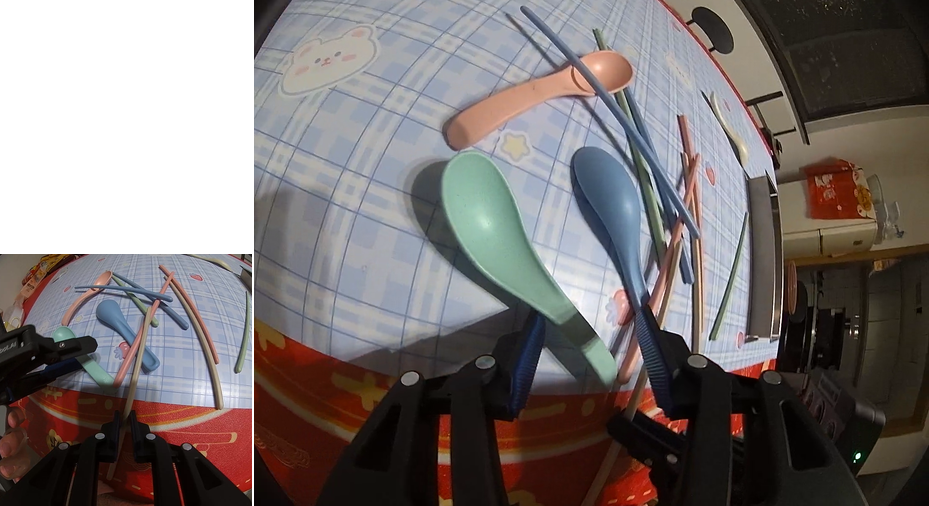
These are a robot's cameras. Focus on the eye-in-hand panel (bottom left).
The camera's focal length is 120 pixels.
How far are the green spoon seen at 96,372 and the beige chopstick seen at 141,347 from each other, in cm? Leave out the unit. 6
need distance pixel 218,431 to the blue spoon seen at 123,326
Give it in cm. Leave out the unit. 17
What's the camera's distance to pixel 218,431, in cm? Leave out the unit. 9
From the camera, how far is the green spoon seen at 96,372, in cm? Leave out the unit. 13
Please tell me the depth of the beige chopstick seen at 141,347 as seen from the camera. Give it in cm. Leave out the unit. 12
What is the distance between the camera and pixel 217,330, in cm? Leave out the unit. 11
Tell me the distance between pixel 181,443 and pixel 152,289. Give it in cm. Leave out the unit. 22
At what distance from the camera does the blue spoon seen at 123,326 appear, in cm? Leave out the unit. 14
